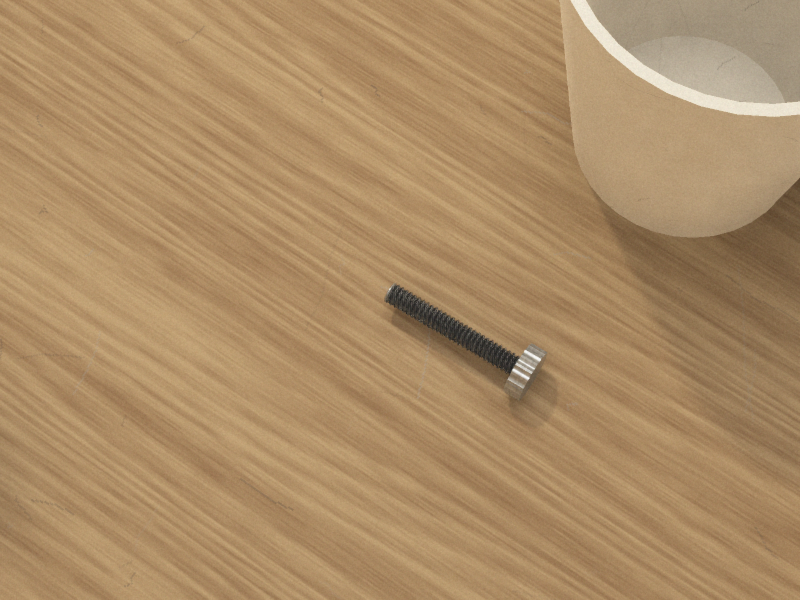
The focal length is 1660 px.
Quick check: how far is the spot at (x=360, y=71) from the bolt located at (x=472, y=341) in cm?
8.8cm.

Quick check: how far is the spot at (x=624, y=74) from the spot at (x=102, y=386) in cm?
16.2cm.

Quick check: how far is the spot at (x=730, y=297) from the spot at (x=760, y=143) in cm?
8.0cm.

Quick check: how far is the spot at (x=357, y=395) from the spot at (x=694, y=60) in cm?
13.3cm.

